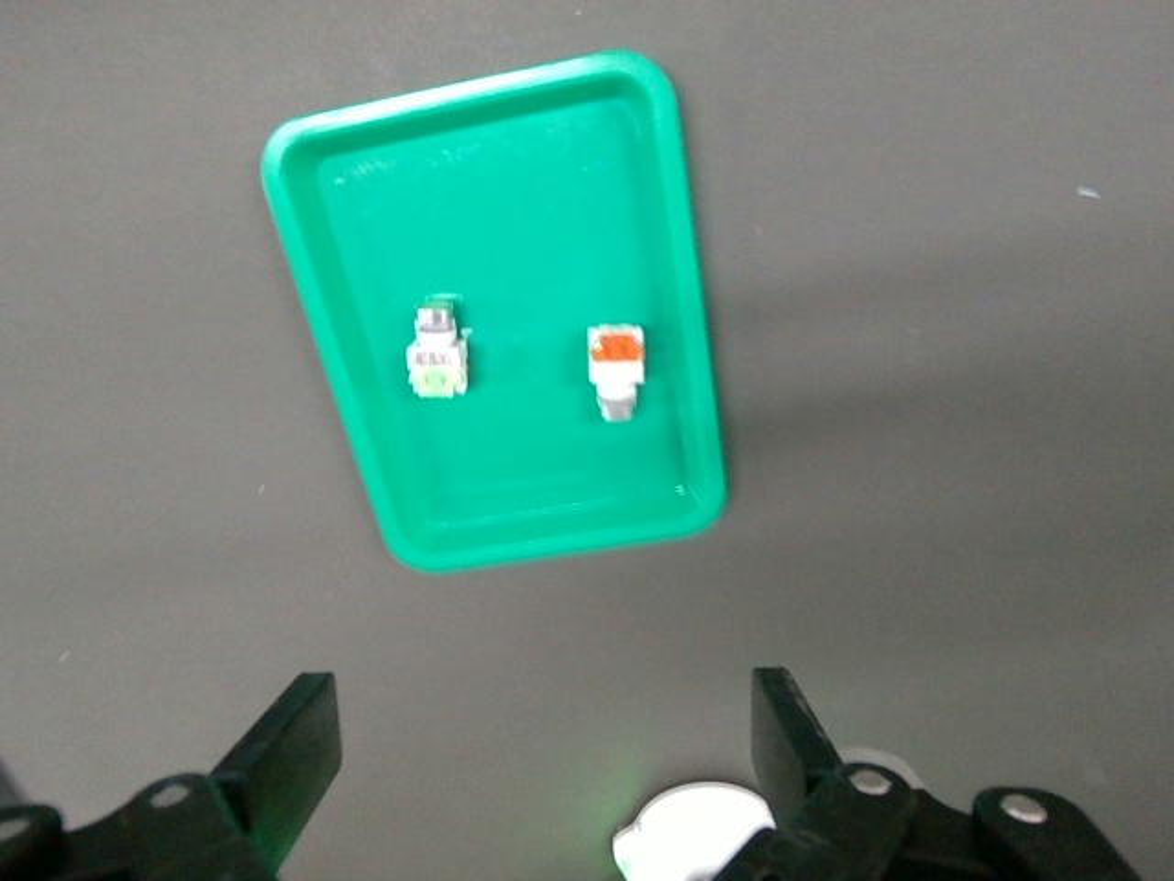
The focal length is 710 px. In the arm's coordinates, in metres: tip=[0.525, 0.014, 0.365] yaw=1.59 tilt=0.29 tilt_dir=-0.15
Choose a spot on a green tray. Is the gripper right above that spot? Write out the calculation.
Green tray: pixel (523, 193)
Where the gripper would land: (600, 355)
Error right in the picture ≈ -0.052 m
Error up in the picture ≈ 0.105 m
Picture right, in the arm's axes = (cos(yaw), sin(yaw)) = (cos(1.59), sin(1.59)) = (-0.019, 1.000)
Picture up, in the arm's axes = (-sin(yaw), cos(yaw)) = (-1.000, -0.019)
Move = error right × picture right + error up × picture up = -0.052 × (-0.019, 1.000) + 0.105 × (-1.000, -0.019) = (-0.104, -0.054) m
New position = tip + move = (0.525, 0.014) + (-0.104, -0.054) = (0.421, -0.040) m
Distance to move = √((-0.104)² + (-0.054)²) = 0.117 m
Lined up (within 0.02 m)? 0.117 ≥ 0.02, so no
